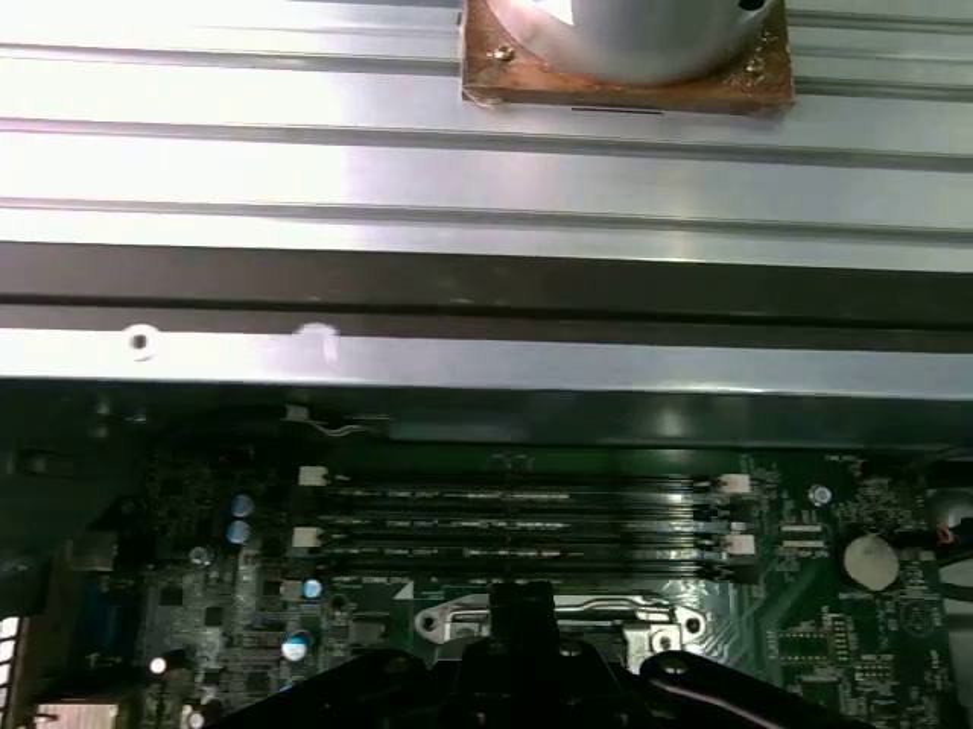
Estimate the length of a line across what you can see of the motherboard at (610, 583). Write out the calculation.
Actual span ≈ 29.5 cm
Edges: (140, 583), (937, 583)
Span in pixels = 937 − 140 = 797 px
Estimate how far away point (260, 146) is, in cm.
27.6
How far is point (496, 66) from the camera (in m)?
0.282
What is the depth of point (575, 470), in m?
0.228
